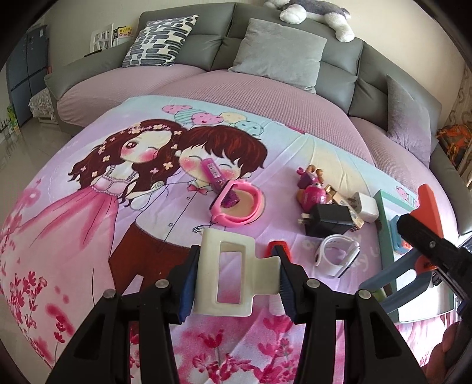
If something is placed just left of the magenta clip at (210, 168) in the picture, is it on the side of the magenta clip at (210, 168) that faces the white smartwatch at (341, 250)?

no

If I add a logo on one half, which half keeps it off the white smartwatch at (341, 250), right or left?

left

